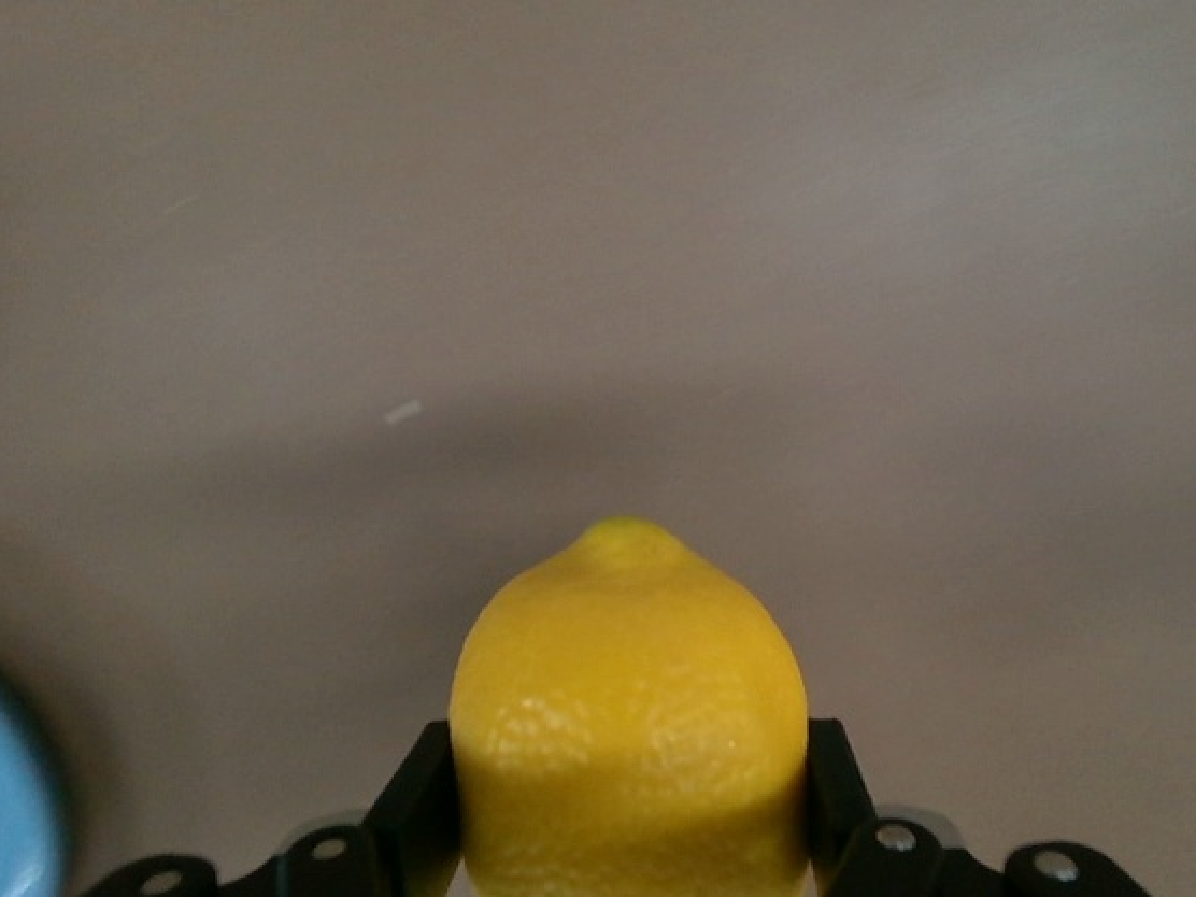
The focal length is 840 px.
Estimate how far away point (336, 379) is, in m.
0.307
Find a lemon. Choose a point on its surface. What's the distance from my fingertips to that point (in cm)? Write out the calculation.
Where the fingertips would meet: pixel (634, 753), depth: about 16.4 cm
Lemon: pixel (629, 710), depth: about 12.9 cm
Ahead = object depth - fingertip depth = 12.9 - 16.4 = -3.5 cm
Right of the fingertips: about 0.1 cm
Down from the fingertips: about -1.9 cm
Straight-line distance = sqrt(ahead^2 + right^2 + down^2) = sqrt((-3.5)^2 + 0.1^2 + (-1.9)^2) = 4.0 cm
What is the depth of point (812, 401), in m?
0.300
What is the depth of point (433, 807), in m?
0.131
